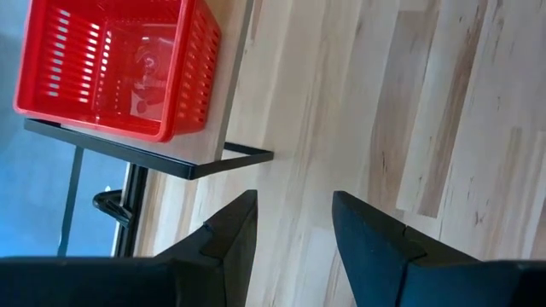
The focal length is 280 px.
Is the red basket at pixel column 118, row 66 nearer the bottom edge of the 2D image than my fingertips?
No.

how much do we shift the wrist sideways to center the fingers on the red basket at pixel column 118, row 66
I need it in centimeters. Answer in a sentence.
The lateral move that lines the hand up with the red basket at pixel column 118, row 66 is 16.3cm left.

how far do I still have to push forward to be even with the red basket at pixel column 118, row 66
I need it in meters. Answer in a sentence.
Depth-wise, along the approach, the red basket at pixel column 118, row 66 lies in front of the fingers by 0.183m.

